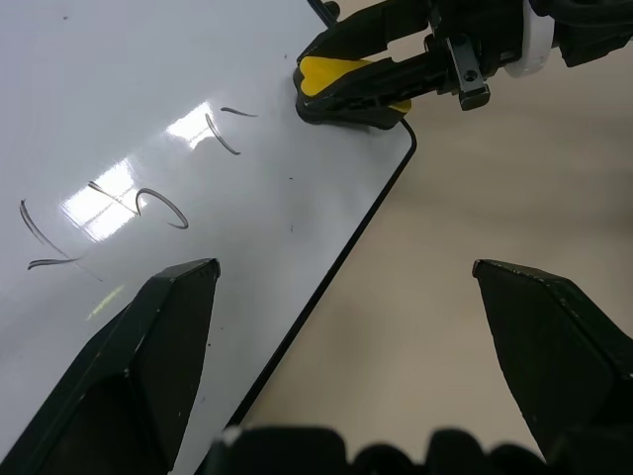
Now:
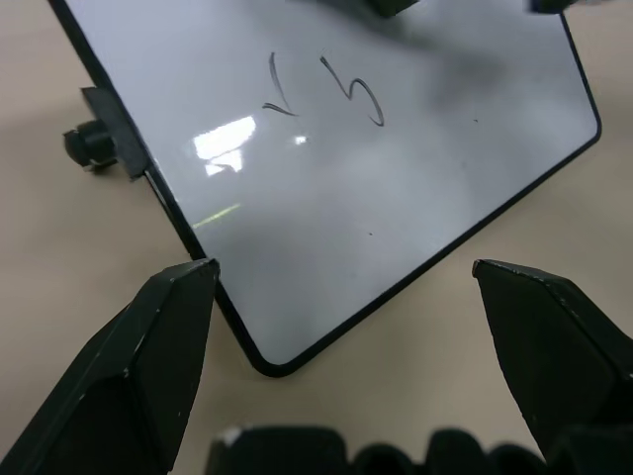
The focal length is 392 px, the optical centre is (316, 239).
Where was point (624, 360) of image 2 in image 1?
on the gripper
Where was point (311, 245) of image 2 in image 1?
hidden
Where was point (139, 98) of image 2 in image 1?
out of view
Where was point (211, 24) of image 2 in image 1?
out of view
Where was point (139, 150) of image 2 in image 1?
out of view
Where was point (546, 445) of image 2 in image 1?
on the gripper
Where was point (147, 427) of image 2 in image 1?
on the gripper
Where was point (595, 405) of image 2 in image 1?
on the gripper
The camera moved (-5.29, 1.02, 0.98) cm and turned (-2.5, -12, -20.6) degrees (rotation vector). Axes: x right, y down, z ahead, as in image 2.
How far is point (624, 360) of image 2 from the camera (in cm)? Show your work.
Match in image 1: it moves with the camera, so can't triangulate
Estimated depth: about 6.0 cm
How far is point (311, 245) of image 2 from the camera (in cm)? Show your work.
Match in image 1: hidden, so can't triangulate
Estimated depth: about 16.4 cm
